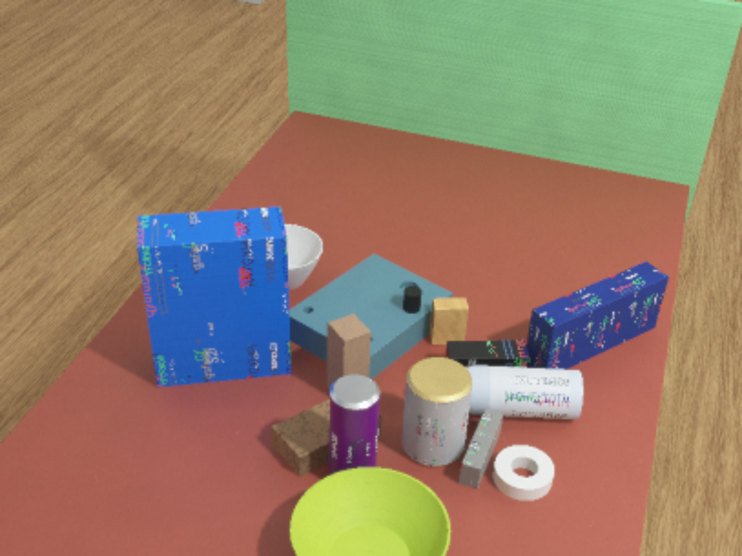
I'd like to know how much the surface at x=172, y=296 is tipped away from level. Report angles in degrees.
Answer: 90
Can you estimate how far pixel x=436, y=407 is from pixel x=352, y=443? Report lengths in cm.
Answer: 10.0
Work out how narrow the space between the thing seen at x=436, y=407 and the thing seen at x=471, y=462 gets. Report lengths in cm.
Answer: 0.9
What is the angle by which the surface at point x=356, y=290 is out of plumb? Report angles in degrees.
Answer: 90
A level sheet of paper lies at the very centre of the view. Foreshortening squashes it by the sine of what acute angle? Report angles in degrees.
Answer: 36
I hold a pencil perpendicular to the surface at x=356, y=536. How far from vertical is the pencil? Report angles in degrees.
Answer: 2
